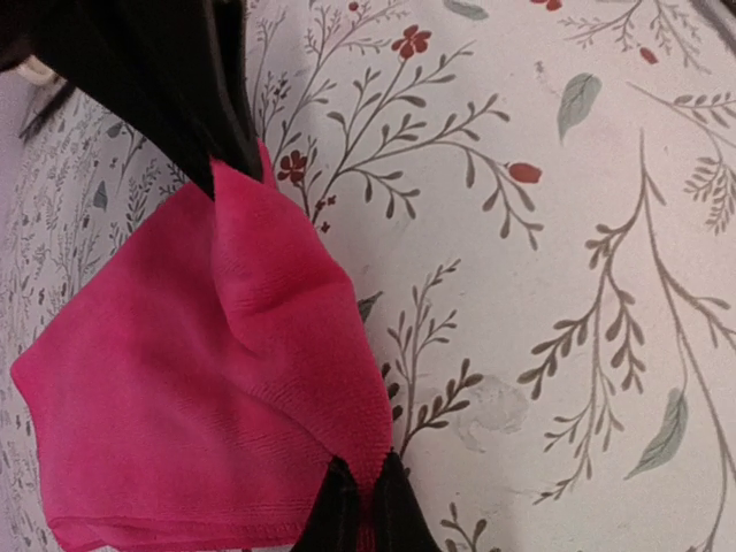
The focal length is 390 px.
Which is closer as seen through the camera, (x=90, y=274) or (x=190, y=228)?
(x=190, y=228)

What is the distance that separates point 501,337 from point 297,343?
5.9cm

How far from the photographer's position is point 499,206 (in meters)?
0.116

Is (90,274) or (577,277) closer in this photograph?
(577,277)

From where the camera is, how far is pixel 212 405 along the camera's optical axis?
0.450 feet

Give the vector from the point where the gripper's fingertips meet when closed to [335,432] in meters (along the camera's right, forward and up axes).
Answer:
(-0.008, 0.002, 0.009)

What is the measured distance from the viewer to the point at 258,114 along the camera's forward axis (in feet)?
0.574

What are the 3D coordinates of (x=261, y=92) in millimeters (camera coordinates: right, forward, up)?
(-51, 178, 89)

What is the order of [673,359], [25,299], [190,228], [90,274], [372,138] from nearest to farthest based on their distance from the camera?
[673,359]
[372,138]
[190,228]
[90,274]
[25,299]

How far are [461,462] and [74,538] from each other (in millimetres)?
269

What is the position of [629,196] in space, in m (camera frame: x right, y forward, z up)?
(0.080, 0.098, 0.022)

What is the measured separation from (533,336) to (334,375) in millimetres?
57

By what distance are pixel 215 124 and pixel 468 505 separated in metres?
0.131

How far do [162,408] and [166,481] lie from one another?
34 millimetres

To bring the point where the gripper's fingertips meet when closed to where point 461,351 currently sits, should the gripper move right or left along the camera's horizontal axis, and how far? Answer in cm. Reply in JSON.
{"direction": "right", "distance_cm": 2.8}

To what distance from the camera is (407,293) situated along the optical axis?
124 millimetres

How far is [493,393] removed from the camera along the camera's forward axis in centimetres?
10.5

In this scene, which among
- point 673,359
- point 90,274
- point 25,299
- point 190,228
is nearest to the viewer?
point 673,359

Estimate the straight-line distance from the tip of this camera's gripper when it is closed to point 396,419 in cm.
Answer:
2.5

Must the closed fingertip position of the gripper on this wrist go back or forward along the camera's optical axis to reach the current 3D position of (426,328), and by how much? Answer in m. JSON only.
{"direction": "forward", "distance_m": 0.025}

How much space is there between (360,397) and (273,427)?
44mm

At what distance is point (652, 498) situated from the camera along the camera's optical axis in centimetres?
7.7

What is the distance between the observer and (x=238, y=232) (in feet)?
0.362

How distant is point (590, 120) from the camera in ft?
0.353

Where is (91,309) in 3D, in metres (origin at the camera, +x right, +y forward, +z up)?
(-0.158, 0.188, -0.023)

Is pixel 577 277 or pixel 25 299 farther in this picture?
pixel 25 299

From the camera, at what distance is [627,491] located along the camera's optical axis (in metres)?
0.081
